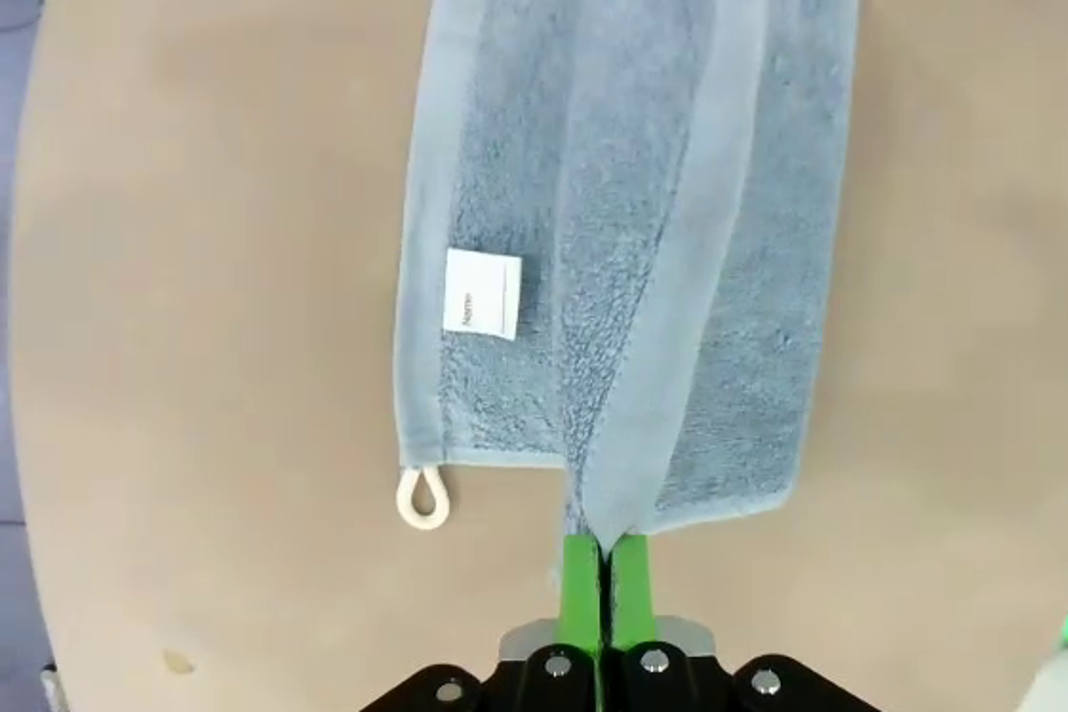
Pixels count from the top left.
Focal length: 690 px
| the white label @ x=484, y=294 breadth (cm) | 2.9 |
| the white label @ x=484, y=294 / the tan table @ x=212, y=307 distance (cm) | 11.9 |
